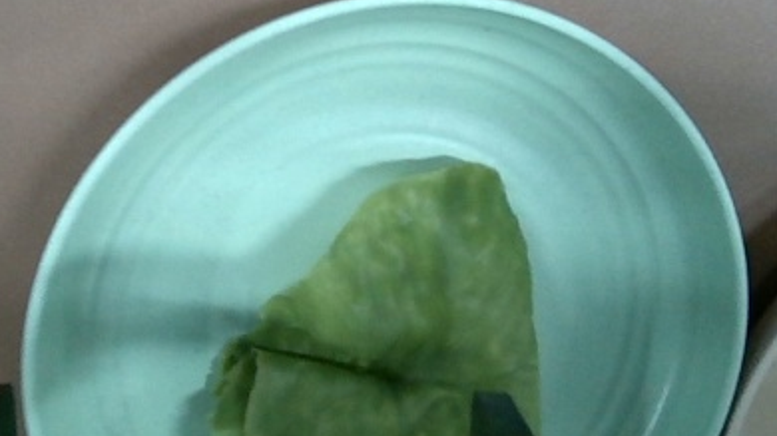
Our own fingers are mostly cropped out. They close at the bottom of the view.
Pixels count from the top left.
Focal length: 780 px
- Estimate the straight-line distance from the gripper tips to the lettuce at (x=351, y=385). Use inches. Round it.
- About 2 inches straight-line.
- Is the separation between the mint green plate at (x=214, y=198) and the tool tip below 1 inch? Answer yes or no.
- no
